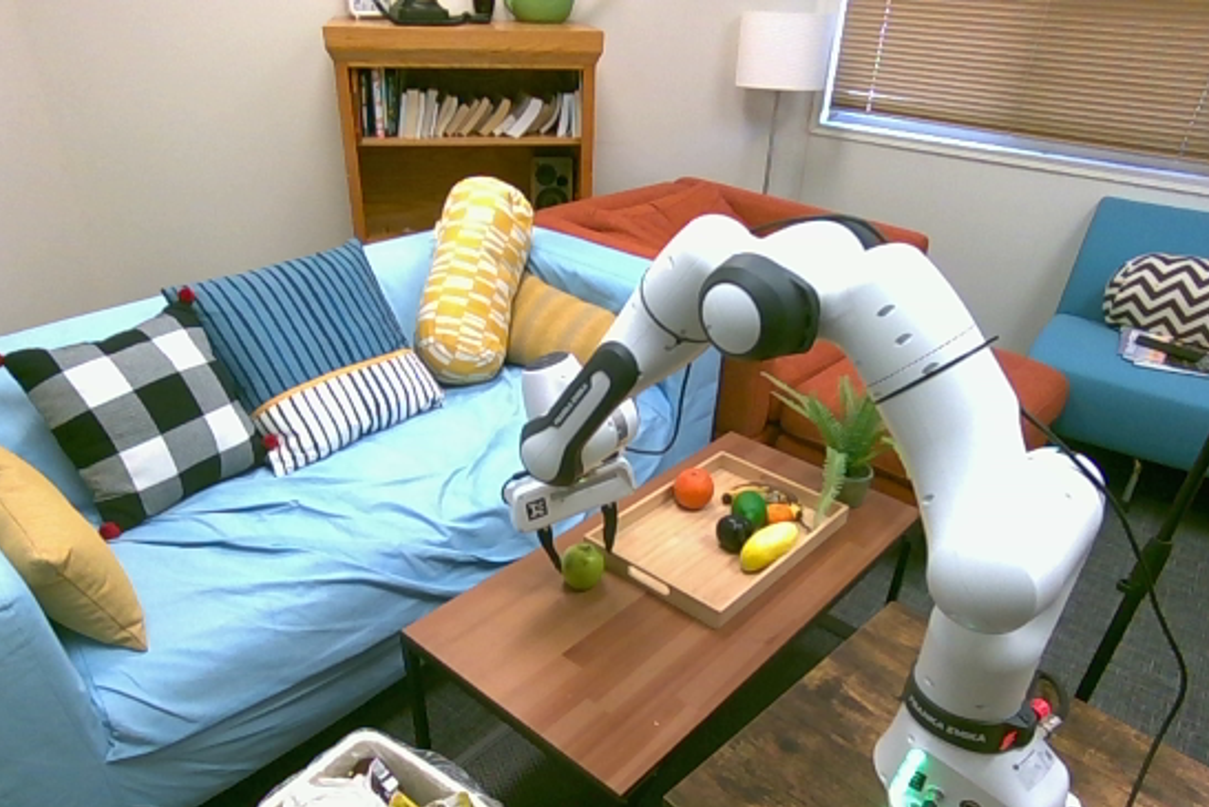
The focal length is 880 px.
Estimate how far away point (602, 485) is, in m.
1.342
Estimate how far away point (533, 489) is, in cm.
130.2
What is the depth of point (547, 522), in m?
1.338
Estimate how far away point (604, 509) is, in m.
1.373
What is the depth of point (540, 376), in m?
1.204
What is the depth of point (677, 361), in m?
1.011
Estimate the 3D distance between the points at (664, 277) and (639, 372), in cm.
11.2
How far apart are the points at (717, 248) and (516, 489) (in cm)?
51.7
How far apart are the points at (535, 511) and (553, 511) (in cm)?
2.9
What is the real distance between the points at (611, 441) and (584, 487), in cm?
17.5
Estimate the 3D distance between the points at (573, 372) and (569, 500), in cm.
21.5
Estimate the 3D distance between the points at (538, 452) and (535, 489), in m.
0.176
